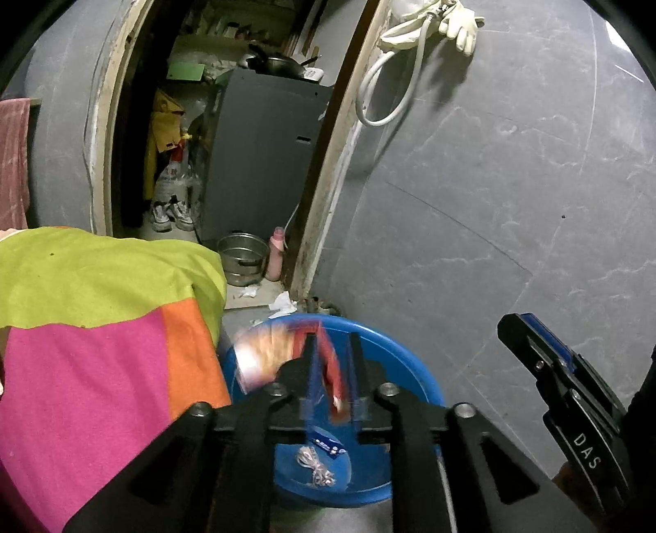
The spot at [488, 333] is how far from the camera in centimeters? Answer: I'd estimate 48.0 cm.
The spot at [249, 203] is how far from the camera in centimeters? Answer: I'd estimate 103.7 cm.
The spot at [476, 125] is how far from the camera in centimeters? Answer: I'd estimate 45.0 cm.
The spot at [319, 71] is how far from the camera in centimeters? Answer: I'd estimate 101.6 cm.
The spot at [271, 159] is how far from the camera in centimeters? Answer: I'd estimate 97.2 cm.
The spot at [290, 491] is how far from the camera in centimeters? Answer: I'd estimate 14.6 cm.
